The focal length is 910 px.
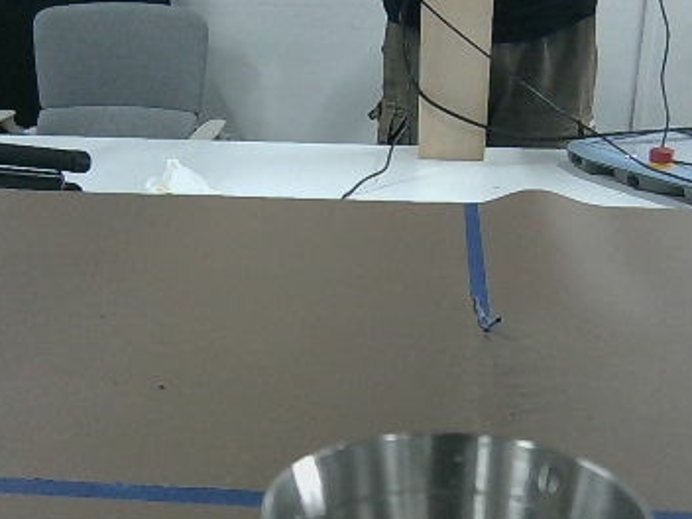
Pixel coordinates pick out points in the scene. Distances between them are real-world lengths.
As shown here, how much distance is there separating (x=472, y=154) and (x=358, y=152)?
16.7 cm

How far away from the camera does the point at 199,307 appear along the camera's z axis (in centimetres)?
49.6

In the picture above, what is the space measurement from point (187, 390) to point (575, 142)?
94.6 centimetres

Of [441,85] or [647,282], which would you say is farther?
[441,85]

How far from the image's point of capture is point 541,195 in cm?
67.5

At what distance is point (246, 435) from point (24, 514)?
0.09m

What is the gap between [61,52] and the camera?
2.31 meters

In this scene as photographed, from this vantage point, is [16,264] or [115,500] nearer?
[115,500]

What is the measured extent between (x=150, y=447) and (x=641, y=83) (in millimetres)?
2371

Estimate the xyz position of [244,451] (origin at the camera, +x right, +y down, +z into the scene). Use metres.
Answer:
(-0.040, 0.075, 0.355)

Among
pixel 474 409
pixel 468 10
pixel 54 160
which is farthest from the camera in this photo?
pixel 468 10

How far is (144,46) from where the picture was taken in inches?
89.89

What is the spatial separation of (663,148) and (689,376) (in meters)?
0.77

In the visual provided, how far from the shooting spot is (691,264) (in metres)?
0.56

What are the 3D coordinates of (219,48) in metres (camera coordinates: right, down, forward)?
(-0.343, -0.571, 2.543)

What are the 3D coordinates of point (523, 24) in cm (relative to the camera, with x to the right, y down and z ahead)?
(30.0, -39.4, 156.6)

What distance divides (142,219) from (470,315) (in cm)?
27.4

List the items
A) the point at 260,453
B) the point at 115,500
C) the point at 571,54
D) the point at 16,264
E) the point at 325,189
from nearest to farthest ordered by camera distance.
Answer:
1. the point at 115,500
2. the point at 260,453
3. the point at 16,264
4. the point at 325,189
5. the point at 571,54

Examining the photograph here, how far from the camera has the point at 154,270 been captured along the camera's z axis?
554 millimetres

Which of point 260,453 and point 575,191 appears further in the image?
point 575,191

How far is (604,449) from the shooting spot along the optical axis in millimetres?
354

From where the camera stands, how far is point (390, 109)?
1.70 m

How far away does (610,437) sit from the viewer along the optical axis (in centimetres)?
36.3
